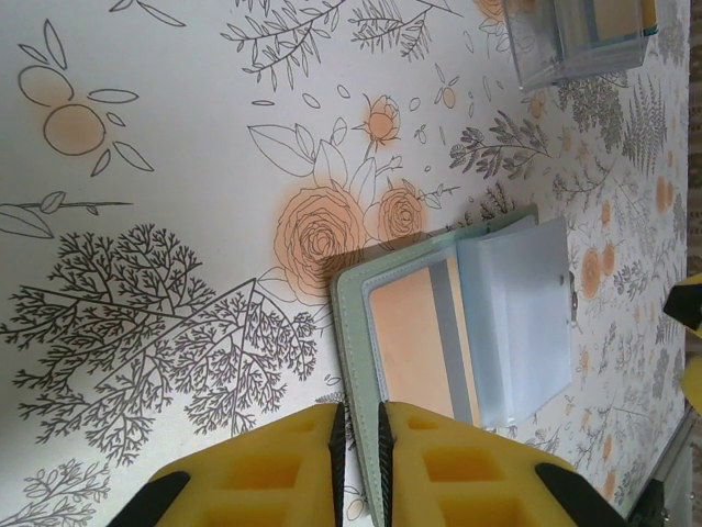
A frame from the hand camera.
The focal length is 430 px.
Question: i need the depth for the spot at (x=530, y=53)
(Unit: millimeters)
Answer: Approx. 244 mm.

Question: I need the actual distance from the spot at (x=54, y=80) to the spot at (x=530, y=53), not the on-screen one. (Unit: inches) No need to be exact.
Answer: Approx. 9 in.

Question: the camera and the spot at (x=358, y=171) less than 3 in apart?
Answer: Nope.

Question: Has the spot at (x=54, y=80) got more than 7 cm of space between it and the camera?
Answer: Yep.

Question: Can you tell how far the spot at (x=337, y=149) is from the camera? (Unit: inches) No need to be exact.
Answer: Approx. 6 in.

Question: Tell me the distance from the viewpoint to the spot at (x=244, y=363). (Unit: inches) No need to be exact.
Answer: Approx. 5 in.

